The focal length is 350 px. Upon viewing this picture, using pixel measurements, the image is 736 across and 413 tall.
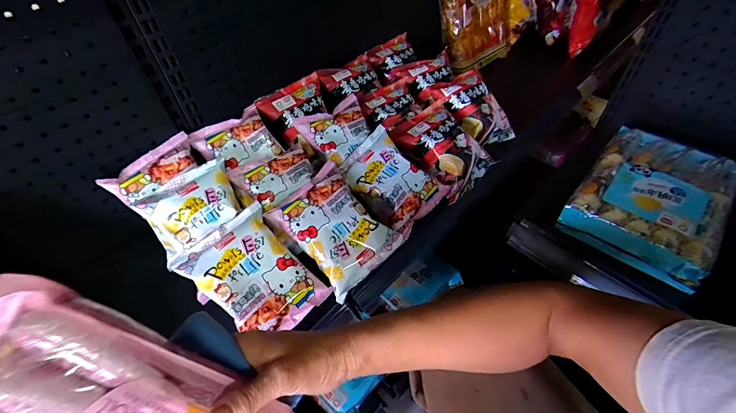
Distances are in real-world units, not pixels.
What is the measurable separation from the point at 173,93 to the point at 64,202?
21.3cm

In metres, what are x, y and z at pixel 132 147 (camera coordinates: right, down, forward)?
(-0.347, -0.088, 0.515)

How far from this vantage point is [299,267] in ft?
1.563

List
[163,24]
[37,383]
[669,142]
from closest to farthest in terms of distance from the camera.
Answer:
[37,383]
[163,24]
[669,142]

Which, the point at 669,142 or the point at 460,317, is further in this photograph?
the point at 669,142

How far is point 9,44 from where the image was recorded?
0.370 metres

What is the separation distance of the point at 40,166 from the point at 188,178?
0.549 ft

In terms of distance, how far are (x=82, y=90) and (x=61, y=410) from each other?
0.386 metres

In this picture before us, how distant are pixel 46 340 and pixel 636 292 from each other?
2.096 ft

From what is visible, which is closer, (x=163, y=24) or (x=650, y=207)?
(x=163, y=24)

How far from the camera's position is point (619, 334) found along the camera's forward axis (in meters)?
0.290

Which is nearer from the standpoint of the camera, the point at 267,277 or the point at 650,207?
the point at 267,277

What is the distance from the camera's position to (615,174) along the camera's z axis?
0.564 metres

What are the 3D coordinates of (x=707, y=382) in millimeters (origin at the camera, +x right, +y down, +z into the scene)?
(210, 109, 216)

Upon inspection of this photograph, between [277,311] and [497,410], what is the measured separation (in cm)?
27.9

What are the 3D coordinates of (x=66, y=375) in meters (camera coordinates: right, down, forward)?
(-0.191, 0.107, 0.220)

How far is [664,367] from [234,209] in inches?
19.44

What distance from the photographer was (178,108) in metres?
0.538

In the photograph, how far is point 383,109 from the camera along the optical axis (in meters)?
0.662

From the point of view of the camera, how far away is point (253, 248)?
0.468 metres

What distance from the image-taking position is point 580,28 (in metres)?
0.939

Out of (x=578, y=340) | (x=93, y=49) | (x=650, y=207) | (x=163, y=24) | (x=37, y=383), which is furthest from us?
(x=650, y=207)

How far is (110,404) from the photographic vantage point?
219 mm
